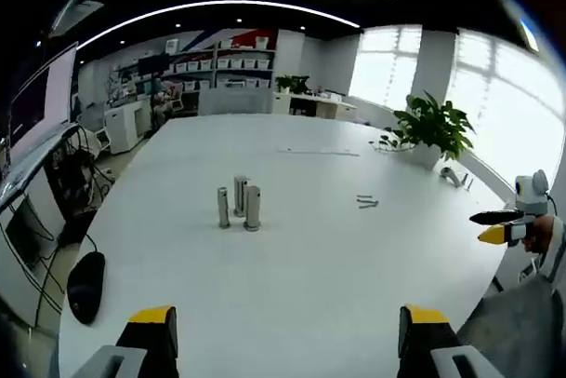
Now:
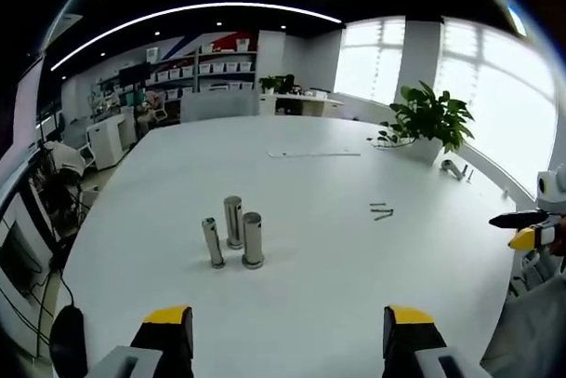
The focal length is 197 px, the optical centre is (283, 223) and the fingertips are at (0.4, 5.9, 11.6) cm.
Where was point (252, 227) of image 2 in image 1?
[253, 197]
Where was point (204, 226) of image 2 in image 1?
[219, 192]
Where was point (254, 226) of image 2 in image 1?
[254, 196]
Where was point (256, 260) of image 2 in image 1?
[254, 224]
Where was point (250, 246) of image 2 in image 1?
[250, 213]
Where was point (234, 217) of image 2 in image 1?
[241, 190]
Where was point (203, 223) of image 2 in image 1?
[218, 190]
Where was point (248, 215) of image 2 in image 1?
[251, 188]
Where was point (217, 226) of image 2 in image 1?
[228, 196]
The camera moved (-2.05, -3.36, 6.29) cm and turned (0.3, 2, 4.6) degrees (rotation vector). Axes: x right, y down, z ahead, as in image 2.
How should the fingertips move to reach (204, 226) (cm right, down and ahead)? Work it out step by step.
Same point in image 1: (219, 192)
Lens distortion: small
Corrected for the turn = (219, 192) rotated by (-0.3, -2, -4.6) degrees = (209, 198)
Shift in y = 198 - 226 = -28 px
Pixels from centre = 198 - 223 = -25 px
Depth = (focal length * move down - pixels from centre * move ahead) / shift = (197 * (-3.36) - (-25) * 6.29) / (-28) = (-661.92 - (-157.25)) / (-28) = -504.67 / (-28) = 18.0 cm
Right of the camera ≈ -7.7 cm
Down from the camera ≈ 0.3 cm
Offset = (right, down, depth) - fingertips = (-7.7, 0.3, 18.0) - (0.4, 5.9, 11.6) = (-8.1, -5.6, 6.4) cm
Would closing now pinch that exact spot? no
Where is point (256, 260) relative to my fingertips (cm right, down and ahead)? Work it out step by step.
Same point in image 1: (254, 224)
Lens distortion: small
Corrected for the turn = (254, 224) rotated by (-0.3, -2, -4.6) degrees = (247, 228)
Shift in y = 228 - 260 = -32 px
Pixels from centre = 228 - 223 = 5 px
Depth = (focal length * move down - pixels from centre * move ahead) / shift = (197 * (-3.36) - 5 * 6.29) / (-32) = (-661.92 - 31.45) / (-32) = -693.37 / (-32) = 21.7 cm
Right of the camera = (x - centre x) * depth / focal length = (256 - 283) * 21.7 / 197 = -3.0 cm
Down from the camera = (y - centre y) * depth / focal length = (260 - 223) * 21.7 / 197 = 4.1 cm
Offset = (right, down, depth) - fingertips = (-3.0, 4.1, 21.7) - (0.4, 5.9, 11.6) = (-3.4, -1.8, 10.1) cm
Would closing now pinch that exact spot? no
